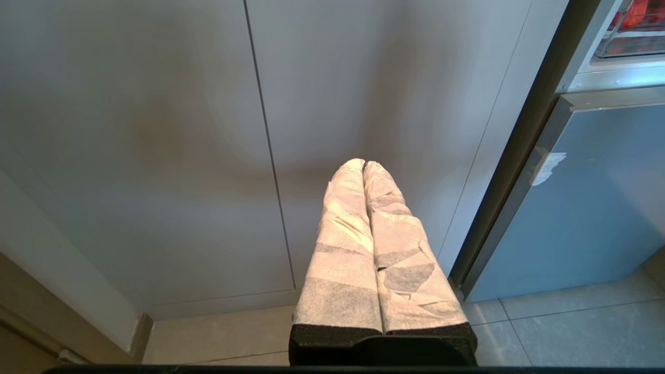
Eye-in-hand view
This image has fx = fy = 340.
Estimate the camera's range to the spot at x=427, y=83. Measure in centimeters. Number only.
63.1
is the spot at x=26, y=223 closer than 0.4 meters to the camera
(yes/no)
No
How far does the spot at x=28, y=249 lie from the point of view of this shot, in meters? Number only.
0.687
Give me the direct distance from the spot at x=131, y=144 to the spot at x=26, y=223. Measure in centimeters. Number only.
28.3
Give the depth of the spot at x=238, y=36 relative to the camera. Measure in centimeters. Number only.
52.8
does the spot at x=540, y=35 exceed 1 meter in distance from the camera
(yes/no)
No
